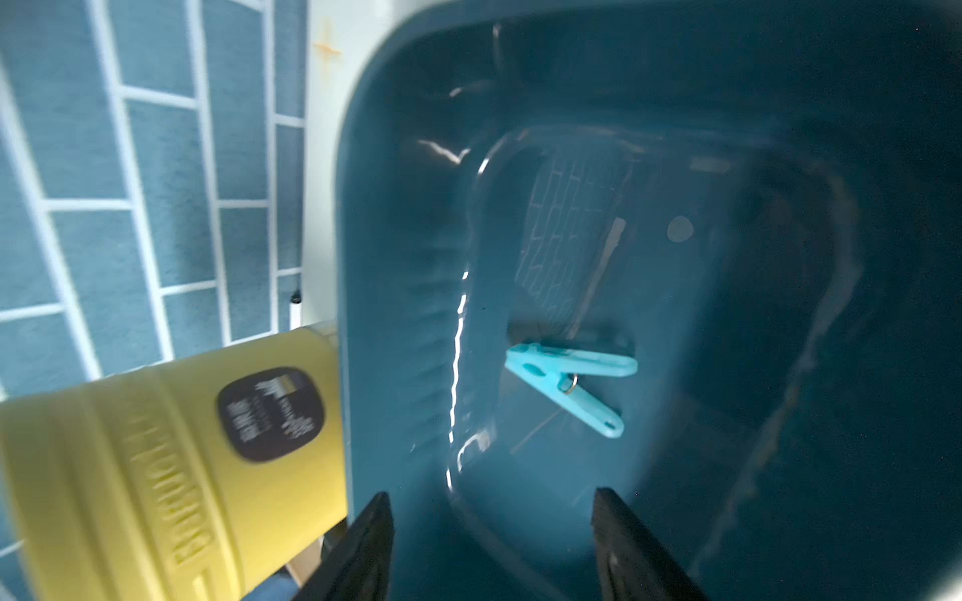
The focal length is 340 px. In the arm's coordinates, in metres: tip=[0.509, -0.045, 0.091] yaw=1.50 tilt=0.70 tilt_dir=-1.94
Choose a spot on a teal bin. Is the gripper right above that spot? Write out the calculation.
Teal bin: at (396, 260)
Going straight down, the gripper lands at: (584, 404)
Offset right in the picture ≈ -0.071 m
Offset up in the picture ≈ 0.056 m
Picture right, in the arm's axes = (cos(yaw), sin(yaw)) = (cos(1.50), sin(1.50)) = (0.071, 0.997)
Picture up, in the arm's axes = (-sin(yaw), cos(yaw)) = (-0.997, 0.071)
Move = offset right × picture right + offset up × picture up = -0.071 × (0.071, 0.997) + 0.056 × (-0.997, 0.071) = (-0.061, -0.067) m
Target = tip + move = (0.509, -0.045) + (-0.061, -0.067) = (0.448, -0.112) m
Length of the move = √((-0.061)² + (-0.067)²) = 0.091 m
Lined up (within 0.02 m)? 0.091 ≥ 0.02, so no
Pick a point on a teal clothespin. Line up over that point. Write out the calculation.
Teal clothespin: at (570, 382)
Going straight down, the gripper lands at: (584, 404)
Offset right in the picture ≈ -0.007 m
Offset up in the picture ≈ 0.006 m
Picture right, in the arm's axes = (cos(yaw), sin(yaw)) = (cos(1.50), sin(1.50)) = (0.071, 0.997)
Picture up, in the arm's axes = (-sin(yaw), cos(yaw)) = (-0.997, 0.071)
Move = offset right × picture right + offset up × picture up = -0.007 × (0.071, 0.997) + 0.006 × (-0.997, 0.071) = (-0.006, -0.007) m
Target = tip + move = (0.509, -0.045) + (-0.006, -0.007) = (0.503, -0.052) m
Length of the move = √((-0.006)² + (-0.007)²) = 0.009 m
Lined up before the move (within 0.02 m)? 0.009 < 0.02, so yes
